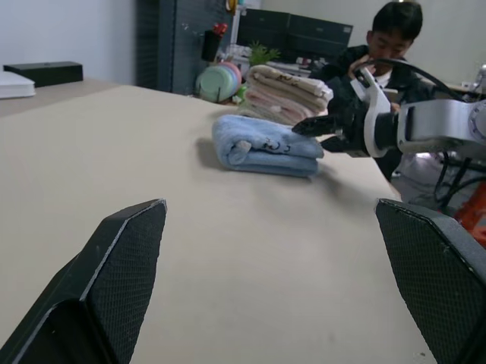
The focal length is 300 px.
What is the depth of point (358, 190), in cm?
41.1
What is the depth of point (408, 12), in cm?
121.9
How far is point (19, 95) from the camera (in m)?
0.536
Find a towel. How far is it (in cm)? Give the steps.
Position in the image: (250, 144)
Opposite edges: (213, 140), (323, 152)
Size in the image = √((323 - 213)² + (152 - 140)²) = 111 px
Physical size ≈ 15.3 cm
Depth = focal length · physical size / size in the image = 300 · 15.3 / 111 = 41.4 cm
